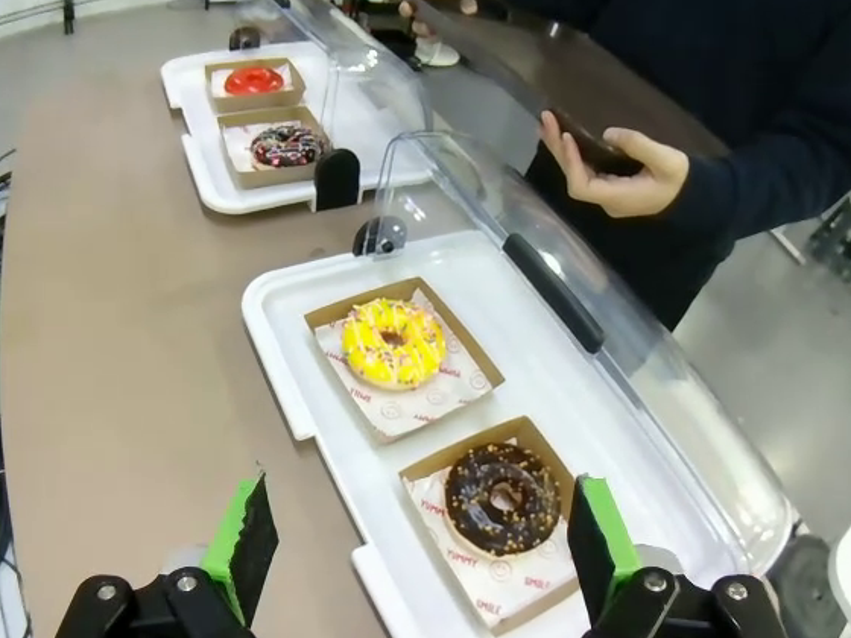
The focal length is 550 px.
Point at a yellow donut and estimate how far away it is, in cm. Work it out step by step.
Pixel: (394, 345)
Endpoints: (342, 344), (444, 344)
Size in the image = 444 − 342 = 102 px
Physical size ≈ 9.1 cm
Depth = focal length × physical size / size in the image = 550 × 9.1 / 102 = 49.1 cm
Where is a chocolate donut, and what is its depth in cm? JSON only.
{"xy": [497, 474], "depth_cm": 41.1}
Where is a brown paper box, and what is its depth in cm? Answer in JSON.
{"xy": [224, 105], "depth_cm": 72.1}
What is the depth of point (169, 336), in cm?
48.6
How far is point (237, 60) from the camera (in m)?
0.822
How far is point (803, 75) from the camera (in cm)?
41.1
